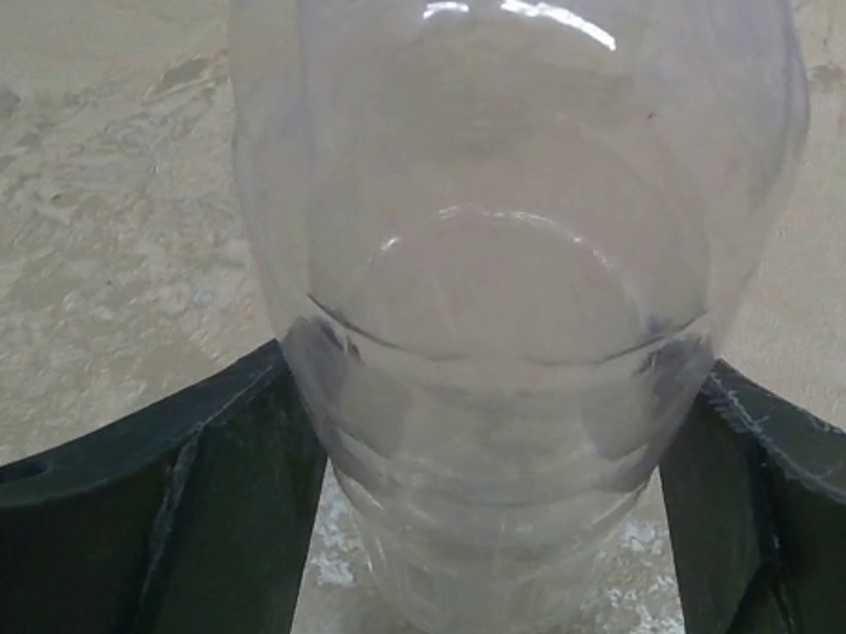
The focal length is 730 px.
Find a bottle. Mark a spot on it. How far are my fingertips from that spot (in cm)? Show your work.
Where the fingertips would meet: pixel (492, 343), depth ≈ 14.8 cm
Bottle: pixel (523, 114), depth ≈ 29.0 cm
Forward = object depth - fingertip depth = 29.0 - 14.8 = 14.2 cm
Right of the fingertips ≈ 0.5 cm
Down from the fingertips ≈ -6.8 cm
Distance = √(forward² + right² + down²) = √(14.2² + 0.5² + (-6.8)²) = 15.8 cm
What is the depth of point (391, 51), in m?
0.307
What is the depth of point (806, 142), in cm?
29.4
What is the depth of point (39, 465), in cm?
7.8
